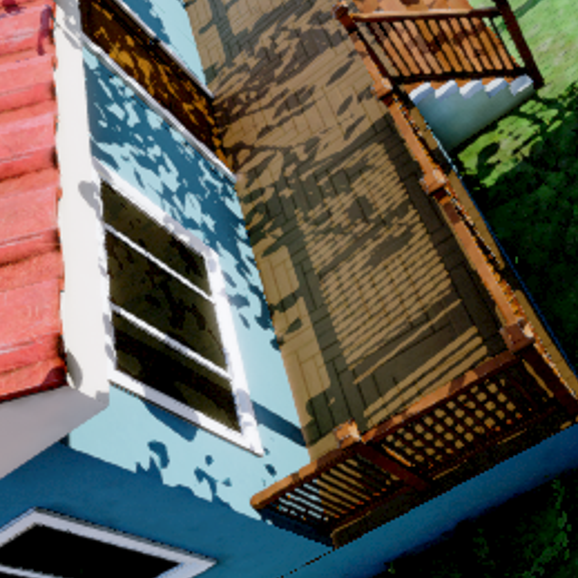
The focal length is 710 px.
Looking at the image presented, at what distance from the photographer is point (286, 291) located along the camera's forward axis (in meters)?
6.42

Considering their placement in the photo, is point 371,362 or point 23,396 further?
point 371,362

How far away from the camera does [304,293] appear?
6272mm

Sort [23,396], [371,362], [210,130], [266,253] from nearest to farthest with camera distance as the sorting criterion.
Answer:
1. [23,396]
2. [371,362]
3. [266,253]
4. [210,130]

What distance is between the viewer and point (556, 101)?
21.9ft

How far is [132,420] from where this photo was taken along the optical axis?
3.84 m

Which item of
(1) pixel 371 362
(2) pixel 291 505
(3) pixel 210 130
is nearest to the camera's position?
(2) pixel 291 505

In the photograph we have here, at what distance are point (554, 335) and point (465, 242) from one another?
1390mm

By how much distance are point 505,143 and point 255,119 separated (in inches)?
109

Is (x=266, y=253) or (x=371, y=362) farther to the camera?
(x=266, y=253)

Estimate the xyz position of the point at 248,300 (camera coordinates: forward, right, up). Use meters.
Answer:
(6.17, -0.32, -0.11)

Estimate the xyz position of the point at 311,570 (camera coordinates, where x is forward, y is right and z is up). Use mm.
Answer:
(5074, 177, -2051)

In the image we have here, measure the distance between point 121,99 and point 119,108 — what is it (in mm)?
194

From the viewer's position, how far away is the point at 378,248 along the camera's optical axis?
19.7 ft

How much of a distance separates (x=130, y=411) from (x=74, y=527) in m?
0.68

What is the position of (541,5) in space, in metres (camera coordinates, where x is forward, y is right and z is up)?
(7.43, 2.65, 2.92)

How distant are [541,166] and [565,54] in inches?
51.9

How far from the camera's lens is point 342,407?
17.8 ft

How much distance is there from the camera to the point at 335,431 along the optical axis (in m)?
4.01

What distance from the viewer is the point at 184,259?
5.60 metres

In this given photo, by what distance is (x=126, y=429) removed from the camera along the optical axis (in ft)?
12.3

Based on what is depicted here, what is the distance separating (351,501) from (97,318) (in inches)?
96.3

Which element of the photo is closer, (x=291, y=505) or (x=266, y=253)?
(x=291, y=505)
